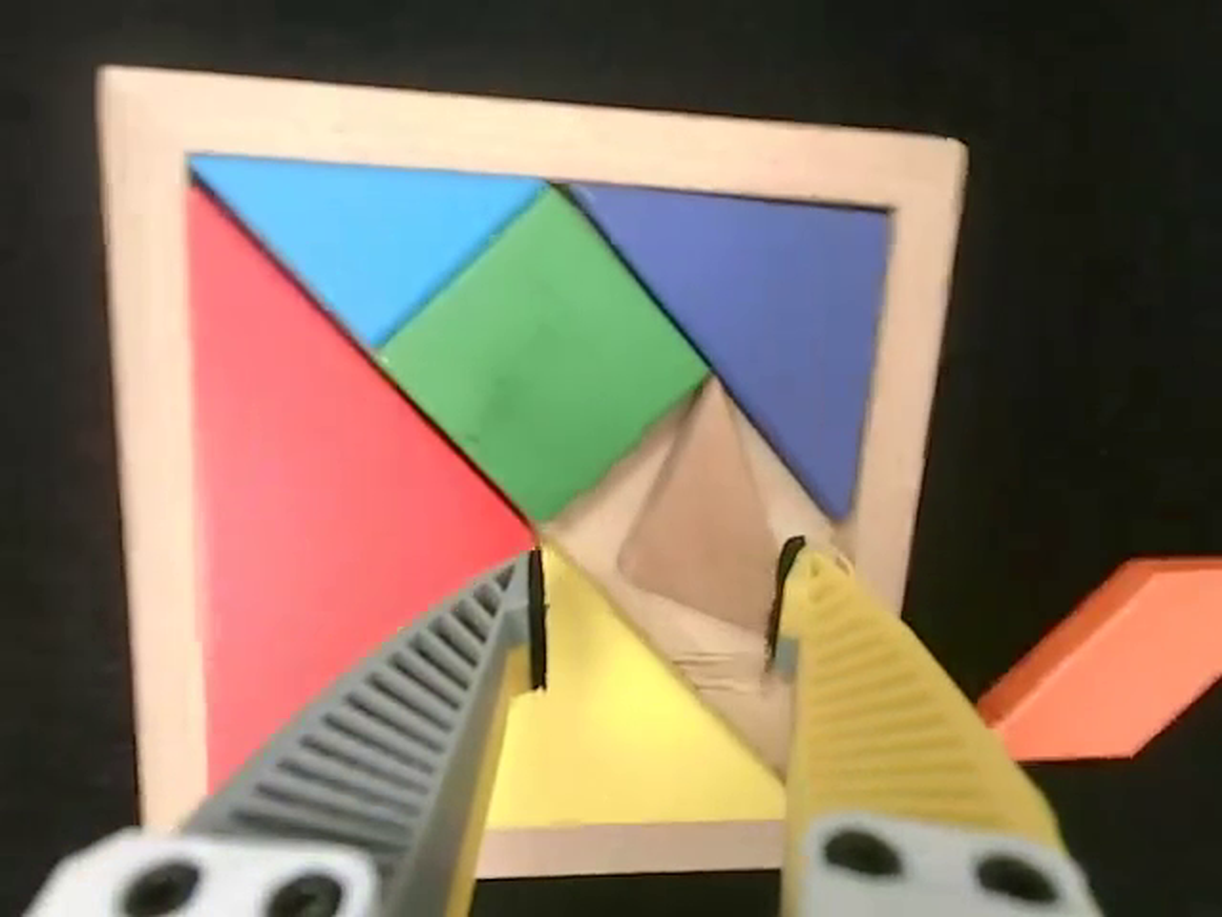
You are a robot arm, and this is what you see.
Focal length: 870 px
the green square width (real):
1.4 inches
measured depth of the light blue triangle @ [371, 237]:
5.0 inches
distance from camera to the red triangle @ [346, 516]:
5.3 inches
